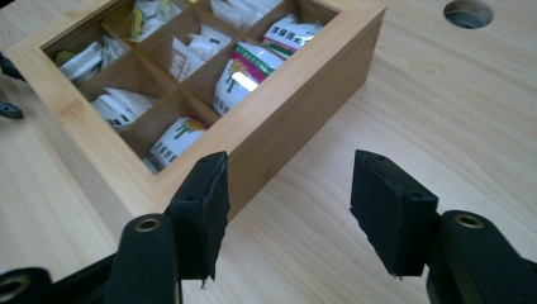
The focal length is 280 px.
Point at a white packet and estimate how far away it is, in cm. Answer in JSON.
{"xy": [252, 63], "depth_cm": 21.6}
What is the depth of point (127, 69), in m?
0.242
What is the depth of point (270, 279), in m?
0.213
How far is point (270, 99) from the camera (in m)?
0.182
